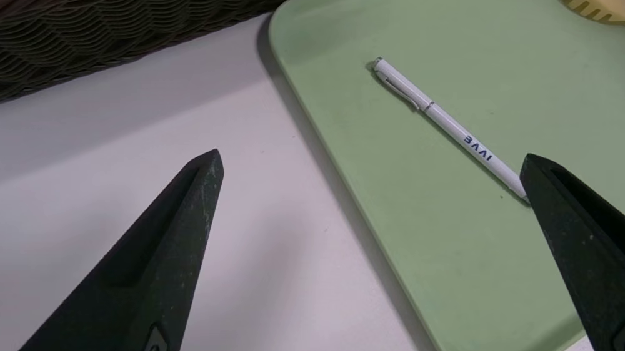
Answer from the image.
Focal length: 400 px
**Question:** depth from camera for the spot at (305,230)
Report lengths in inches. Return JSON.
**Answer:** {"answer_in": 9.2}

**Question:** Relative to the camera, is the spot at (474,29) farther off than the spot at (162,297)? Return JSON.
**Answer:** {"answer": true}

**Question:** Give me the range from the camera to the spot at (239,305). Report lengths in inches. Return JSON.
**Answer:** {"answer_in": 8.6}

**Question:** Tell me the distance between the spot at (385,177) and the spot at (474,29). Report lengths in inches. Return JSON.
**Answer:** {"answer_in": 5.5}

